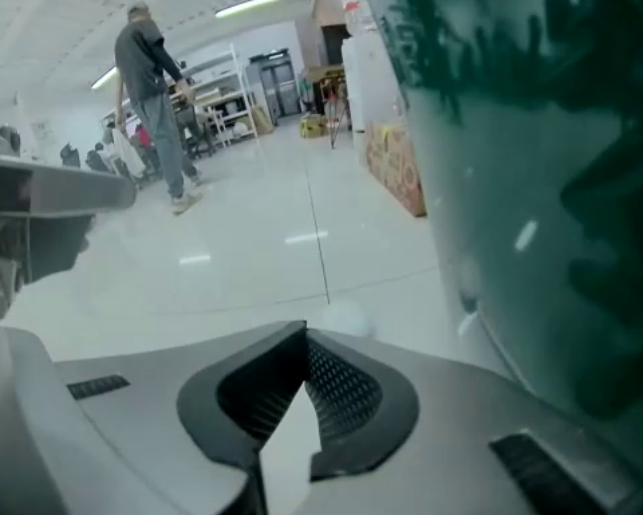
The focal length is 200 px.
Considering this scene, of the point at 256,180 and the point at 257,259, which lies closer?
the point at 257,259

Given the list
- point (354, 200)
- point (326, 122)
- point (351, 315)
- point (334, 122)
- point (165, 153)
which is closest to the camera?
point (351, 315)

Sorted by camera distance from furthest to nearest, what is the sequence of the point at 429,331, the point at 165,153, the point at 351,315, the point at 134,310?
1. the point at 165,153
2. the point at 134,310
3. the point at 351,315
4. the point at 429,331

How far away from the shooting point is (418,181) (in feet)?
2.18

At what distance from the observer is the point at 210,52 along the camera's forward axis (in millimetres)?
2861

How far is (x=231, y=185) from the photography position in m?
1.51

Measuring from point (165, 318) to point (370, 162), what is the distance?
1263 mm

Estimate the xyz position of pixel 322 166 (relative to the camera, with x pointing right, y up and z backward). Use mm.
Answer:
(10, 682, -1428)

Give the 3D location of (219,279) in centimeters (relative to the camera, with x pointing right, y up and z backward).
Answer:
(-36.7, -8.8, -68.5)

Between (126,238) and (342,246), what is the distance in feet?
5.18

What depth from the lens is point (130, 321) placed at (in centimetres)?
56.4

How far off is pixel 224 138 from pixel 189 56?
2.42 meters

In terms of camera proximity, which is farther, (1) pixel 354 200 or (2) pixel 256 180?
(2) pixel 256 180

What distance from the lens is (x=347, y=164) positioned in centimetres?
137.8

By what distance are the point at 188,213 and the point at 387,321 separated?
140.3 cm

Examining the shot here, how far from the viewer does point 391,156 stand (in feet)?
2.63

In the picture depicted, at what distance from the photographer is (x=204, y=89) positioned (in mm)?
3052

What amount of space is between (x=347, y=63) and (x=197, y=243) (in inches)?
62.17

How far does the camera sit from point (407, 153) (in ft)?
2.18

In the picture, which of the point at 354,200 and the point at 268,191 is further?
the point at 268,191

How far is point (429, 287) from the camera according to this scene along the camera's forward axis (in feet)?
1.69

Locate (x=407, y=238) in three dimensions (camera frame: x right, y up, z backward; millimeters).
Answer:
(302, 62, -679)

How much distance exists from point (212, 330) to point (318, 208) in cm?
68.2
